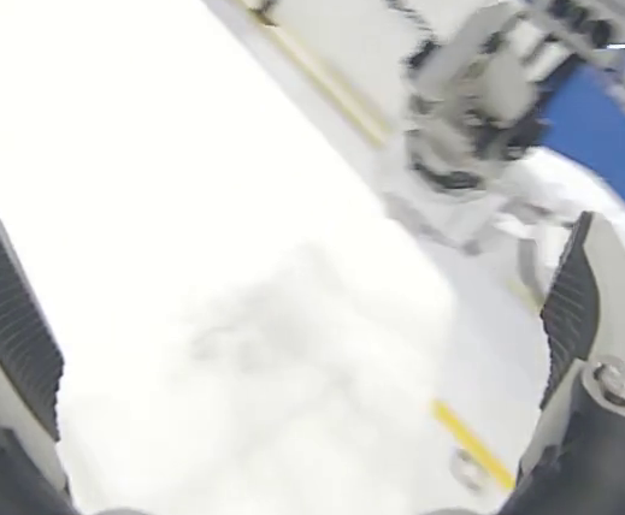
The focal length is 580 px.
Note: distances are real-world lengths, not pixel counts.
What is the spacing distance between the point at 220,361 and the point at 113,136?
0.696 ft

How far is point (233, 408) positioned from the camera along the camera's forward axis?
39.4cm

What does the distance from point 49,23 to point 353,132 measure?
2.785 m

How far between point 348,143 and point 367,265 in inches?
96.72

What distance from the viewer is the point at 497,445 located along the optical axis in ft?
7.224

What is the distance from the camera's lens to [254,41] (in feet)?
9.990

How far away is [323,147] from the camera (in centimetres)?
80.6

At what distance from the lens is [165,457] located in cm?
33.6

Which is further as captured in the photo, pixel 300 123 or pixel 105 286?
pixel 300 123

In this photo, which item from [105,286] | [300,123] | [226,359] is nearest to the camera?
[105,286]

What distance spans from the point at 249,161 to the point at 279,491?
34.9cm

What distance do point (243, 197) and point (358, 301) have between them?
0.524ft

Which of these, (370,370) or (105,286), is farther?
(370,370)

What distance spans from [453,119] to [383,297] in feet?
1.111

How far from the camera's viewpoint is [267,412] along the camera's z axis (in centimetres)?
41.7

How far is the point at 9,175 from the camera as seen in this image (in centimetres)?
36.9

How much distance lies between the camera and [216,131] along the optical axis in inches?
23.91

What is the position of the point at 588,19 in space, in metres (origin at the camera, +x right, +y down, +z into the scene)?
(0.166, -0.142, 0.331)

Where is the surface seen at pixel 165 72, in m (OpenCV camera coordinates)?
(-0.159, -0.199, 0.602)

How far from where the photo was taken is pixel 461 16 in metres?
3.040

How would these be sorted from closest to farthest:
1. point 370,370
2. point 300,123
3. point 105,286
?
point 105,286, point 370,370, point 300,123

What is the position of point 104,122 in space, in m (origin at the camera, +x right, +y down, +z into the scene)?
(-0.177, -0.115, 0.476)

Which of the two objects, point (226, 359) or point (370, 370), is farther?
point (370, 370)
